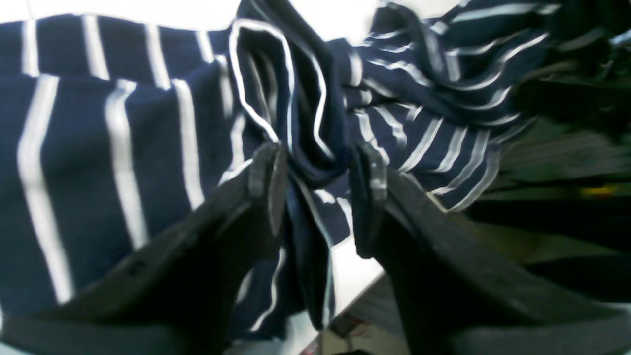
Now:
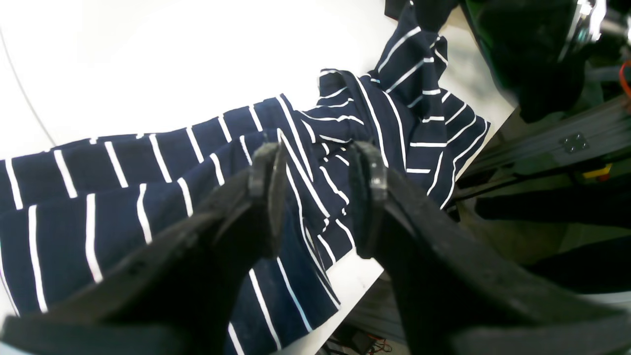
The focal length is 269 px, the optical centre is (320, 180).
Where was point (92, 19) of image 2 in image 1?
out of view
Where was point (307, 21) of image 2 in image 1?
out of view
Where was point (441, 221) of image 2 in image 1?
on the gripper
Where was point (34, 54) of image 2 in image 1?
out of view
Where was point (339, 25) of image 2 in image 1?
out of view
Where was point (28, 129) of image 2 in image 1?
out of view
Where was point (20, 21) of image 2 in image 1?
out of view
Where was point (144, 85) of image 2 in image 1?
out of view
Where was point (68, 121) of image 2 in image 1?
out of view
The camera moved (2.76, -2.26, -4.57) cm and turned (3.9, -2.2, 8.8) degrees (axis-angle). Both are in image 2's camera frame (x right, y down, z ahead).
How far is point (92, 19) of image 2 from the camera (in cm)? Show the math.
Same point in image 1: out of view, so can't triangulate
Estimated depth ≈ 21.4 cm
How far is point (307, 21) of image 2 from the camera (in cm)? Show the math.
Same point in image 1: out of view, so can't triangulate
Estimated depth ≈ 30.3 cm
